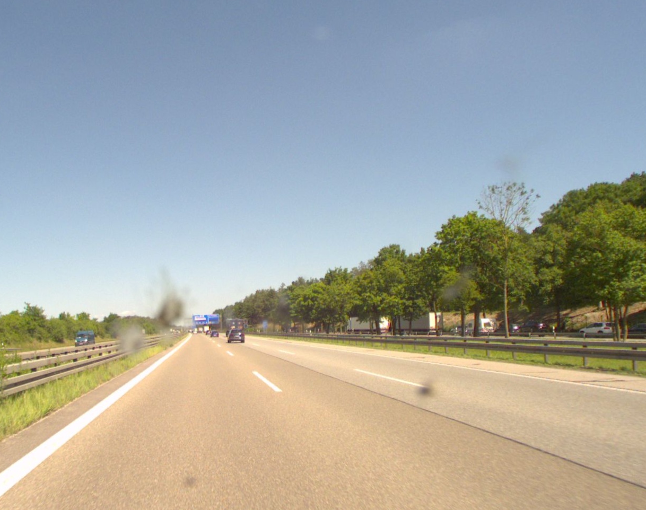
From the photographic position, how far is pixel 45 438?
6179 mm

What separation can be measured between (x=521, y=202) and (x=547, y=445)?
44056 millimetres

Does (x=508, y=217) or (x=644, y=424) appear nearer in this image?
(x=644, y=424)

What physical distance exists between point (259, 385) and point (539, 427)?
6.95 metres

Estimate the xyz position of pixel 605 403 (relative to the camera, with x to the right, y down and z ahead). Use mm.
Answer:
(4995, 2780, 10764)

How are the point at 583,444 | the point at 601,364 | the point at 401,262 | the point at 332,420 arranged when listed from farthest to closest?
the point at 401,262, the point at 601,364, the point at 332,420, the point at 583,444

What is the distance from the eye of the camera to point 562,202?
88.1m

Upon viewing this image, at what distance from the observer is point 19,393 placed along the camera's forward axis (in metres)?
8.83

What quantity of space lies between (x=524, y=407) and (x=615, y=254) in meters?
28.1

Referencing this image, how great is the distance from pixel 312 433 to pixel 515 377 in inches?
402

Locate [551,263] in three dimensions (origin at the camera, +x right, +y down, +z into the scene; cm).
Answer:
(2893, 171, 7889)

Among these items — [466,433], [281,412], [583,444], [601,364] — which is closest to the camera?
[583,444]

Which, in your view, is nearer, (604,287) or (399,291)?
(604,287)

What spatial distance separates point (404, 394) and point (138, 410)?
5.80 metres

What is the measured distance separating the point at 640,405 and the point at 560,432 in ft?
12.2

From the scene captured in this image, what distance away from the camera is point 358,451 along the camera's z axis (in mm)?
6228

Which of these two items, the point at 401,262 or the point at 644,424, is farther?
the point at 401,262

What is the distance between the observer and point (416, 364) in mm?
20848

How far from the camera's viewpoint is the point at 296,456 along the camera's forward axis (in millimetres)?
5845

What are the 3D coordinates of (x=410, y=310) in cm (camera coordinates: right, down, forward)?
(1059, 748, 7221)

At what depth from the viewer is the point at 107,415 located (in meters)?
8.31

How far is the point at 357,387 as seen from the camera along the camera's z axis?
13040mm

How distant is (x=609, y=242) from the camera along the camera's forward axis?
117 ft
